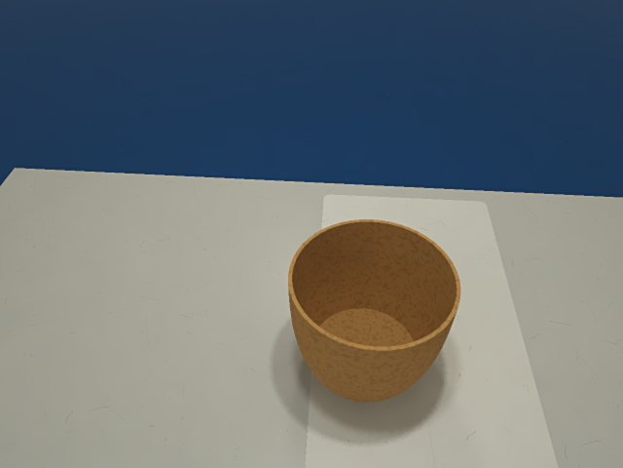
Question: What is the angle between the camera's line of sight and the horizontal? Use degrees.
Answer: ~44°

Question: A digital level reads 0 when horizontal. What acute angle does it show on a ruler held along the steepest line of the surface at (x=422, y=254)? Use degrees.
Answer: ~89°

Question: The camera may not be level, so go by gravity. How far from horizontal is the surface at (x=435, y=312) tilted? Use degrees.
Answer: ~82°

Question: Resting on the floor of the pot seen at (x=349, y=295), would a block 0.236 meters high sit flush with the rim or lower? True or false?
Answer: false

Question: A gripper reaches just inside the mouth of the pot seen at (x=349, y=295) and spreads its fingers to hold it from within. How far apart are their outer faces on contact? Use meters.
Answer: ~0.138 meters

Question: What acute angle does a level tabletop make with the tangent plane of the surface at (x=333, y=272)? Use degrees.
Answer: ~82°

